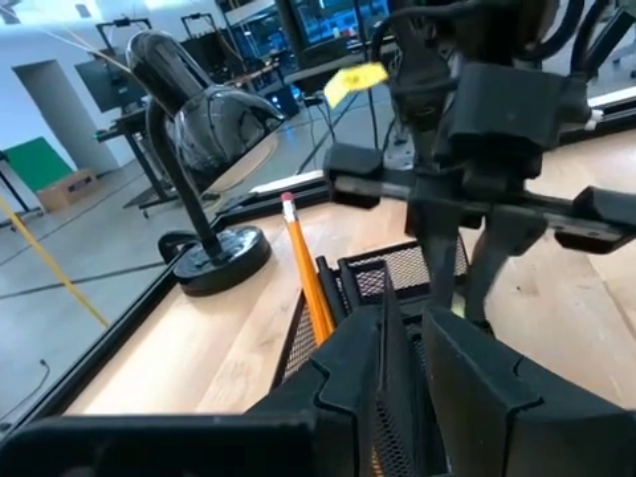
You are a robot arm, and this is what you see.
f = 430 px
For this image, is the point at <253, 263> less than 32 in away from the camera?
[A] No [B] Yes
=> B
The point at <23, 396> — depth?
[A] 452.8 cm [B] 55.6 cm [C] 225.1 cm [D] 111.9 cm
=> C
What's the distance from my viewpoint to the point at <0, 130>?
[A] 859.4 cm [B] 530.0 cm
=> B
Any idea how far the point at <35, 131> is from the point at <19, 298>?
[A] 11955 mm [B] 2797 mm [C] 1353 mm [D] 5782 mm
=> B
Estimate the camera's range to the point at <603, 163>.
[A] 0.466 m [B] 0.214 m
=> A
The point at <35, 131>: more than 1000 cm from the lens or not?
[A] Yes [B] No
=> B
